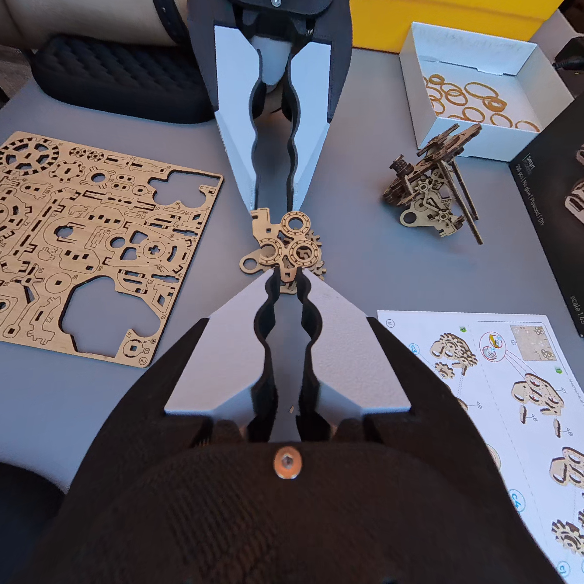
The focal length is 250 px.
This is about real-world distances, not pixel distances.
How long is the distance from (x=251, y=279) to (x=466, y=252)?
0.187 m

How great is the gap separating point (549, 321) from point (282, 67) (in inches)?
11.02

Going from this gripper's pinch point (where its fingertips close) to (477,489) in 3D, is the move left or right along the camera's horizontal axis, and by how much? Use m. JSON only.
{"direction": "right", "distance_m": 0.039}

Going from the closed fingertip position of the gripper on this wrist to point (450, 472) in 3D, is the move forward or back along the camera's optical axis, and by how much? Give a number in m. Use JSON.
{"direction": "back", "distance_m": 0.101}

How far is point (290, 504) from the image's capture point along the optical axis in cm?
4.4

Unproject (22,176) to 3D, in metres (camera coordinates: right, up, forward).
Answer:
(-0.212, 0.091, 0.193)

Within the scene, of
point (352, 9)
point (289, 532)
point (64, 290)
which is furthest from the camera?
point (352, 9)

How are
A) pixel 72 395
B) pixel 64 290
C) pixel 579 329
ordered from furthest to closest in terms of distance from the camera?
1. pixel 579 329
2. pixel 64 290
3. pixel 72 395

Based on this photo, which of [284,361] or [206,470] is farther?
[284,361]

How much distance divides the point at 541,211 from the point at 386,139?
0.162m

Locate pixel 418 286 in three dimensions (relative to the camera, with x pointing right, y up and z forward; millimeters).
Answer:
(101, 4, 196)

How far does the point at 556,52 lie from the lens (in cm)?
38.8

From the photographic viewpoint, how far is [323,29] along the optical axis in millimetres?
146

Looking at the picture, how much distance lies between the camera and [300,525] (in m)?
0.042

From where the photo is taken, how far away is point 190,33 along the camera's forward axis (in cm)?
13.5

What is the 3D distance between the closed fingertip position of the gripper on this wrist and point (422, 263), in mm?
122

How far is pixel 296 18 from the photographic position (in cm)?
14.3

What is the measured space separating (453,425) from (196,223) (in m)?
0.196

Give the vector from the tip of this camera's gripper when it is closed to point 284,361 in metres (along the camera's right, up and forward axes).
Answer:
(-0.004, -0.059, 0.009)

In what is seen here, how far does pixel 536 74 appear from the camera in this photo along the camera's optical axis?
1.019 feet

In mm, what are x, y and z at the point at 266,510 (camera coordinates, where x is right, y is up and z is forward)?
(-5, -39, 44)

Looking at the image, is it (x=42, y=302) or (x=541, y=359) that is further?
(x=541, y=359)

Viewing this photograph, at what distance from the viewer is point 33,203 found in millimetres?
185

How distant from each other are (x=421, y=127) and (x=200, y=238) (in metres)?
0.253

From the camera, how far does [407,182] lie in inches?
7.53

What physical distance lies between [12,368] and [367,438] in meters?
0.201

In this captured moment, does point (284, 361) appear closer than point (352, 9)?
Yes
